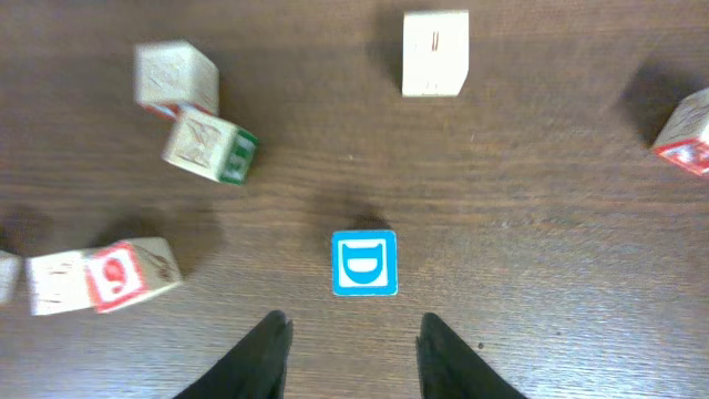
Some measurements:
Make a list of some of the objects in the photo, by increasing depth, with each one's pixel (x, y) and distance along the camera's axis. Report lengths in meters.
1. white wooden block: [684, 141]; 0.165 m
2. blue letter block: [365, 263]; 0.169 m
3. white wooden block: [435, 43]; 0.173 m
4. green and white block: [211, 147]; 0.182 m
5. white wooden block: [131, 272]; 0.183 m
6. white wooden block: [58, 282]; 0.187 m
7. white wooden block: [171, 78]; 0.187 m

